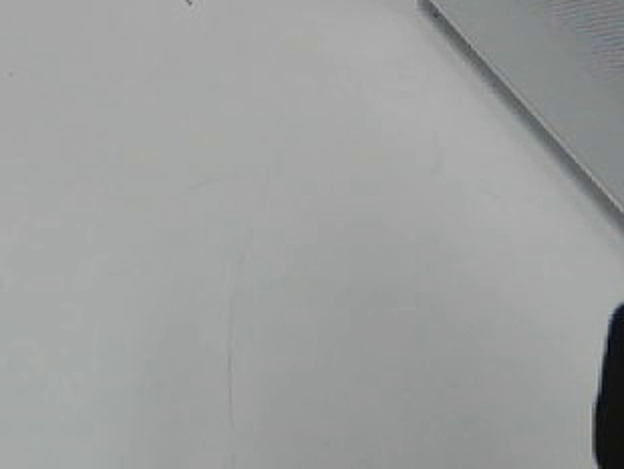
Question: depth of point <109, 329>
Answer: 41.4 cm

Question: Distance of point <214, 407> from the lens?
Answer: 39.4 cm

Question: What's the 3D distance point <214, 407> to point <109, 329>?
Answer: 5.8 cm

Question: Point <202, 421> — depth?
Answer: 39.1 cm

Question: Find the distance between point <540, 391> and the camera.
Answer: 40.6 cm

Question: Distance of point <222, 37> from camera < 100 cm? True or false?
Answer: true

